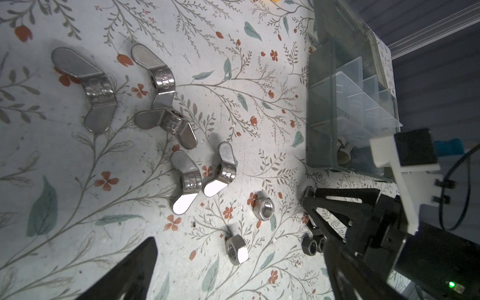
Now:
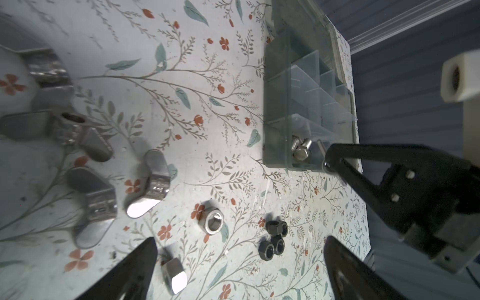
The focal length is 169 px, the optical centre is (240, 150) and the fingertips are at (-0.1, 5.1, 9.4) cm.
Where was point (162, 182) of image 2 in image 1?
[230, 169]
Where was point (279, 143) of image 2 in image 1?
[321, 145]
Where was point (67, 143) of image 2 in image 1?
[171, 132]
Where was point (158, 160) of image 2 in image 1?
[227, 150]
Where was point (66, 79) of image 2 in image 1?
[173, 86]
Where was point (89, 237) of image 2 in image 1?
[181, 206]
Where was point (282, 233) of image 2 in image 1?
[324, 232]
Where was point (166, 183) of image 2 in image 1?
[233, 170]
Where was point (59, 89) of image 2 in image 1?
[167, 94]
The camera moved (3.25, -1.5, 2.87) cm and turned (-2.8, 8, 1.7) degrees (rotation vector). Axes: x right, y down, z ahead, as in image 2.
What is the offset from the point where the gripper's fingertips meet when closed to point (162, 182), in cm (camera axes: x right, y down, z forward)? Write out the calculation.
In image 1: (230, 169)
Lens distortion: small
Corrected for the turn = (230, 169) rotated by (2.8, -8, -1.7) degrees = (207, 162)
Shift in x = 207 - 162 = 45 px
Pixels from centre = 207 - 240 = -33 px
Depth = (focal length * move right - pixels from centre * move ahead) / shift = (169 * 3.25 - (-33) * 2.87) / 45 = (549.25 - (-94.71)) / 45 = 643.96 / 45 = 14.3 cm
Right of the camera = (x - centre x) * depth / focal length = (162 - 240) * 14.3 / 169 = -6.6 cm
Down from the camera = (y - centre y) * depth / focal length = (182 - 150) * 14.3 / 169 = 2.7 cm
Offset = (right, down, depth) - fingertips = (-6.6, 2.7, 14.3) - (-0.1, 5.1, 9.4) = (-6.5, -2.4, 4.9) cm
Between the fingers? no
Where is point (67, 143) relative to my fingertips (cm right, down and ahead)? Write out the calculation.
In image 1: (171, 132)
Lens distortion: small
Corrected for the turn = (171, 132) rotated by (2.8, -8, -1.7) degrees = (140, 125)
Shift in x = 140 - 67 = 73 px
Pixels from centre = 140 - 240 = -100 px
Depth = (focal length * move right - pixels from centre * move ahead) / shift = (169 * 3.25 - (-100) * 2.87) / 73 = (549.25 - (-287)) / 73 = 836.25 / 73 = 11.5 cm
Right of the camera = (x - centre x) * depth / focal length = (67 - 240) * 11.5 / 169 = -11.8 cm
Down from the camera = (y - centre y) * depth / focal length = (143 - 150) * 11.5 / 169 = -0.5 cm
Offset = (right, down, depth) - fingertips = (-11.8, -0.5, 11.5) - (-0.1, 5.1, 9.4) = (-11.7, -5.6, 2.1) cm
Between the fingers? no
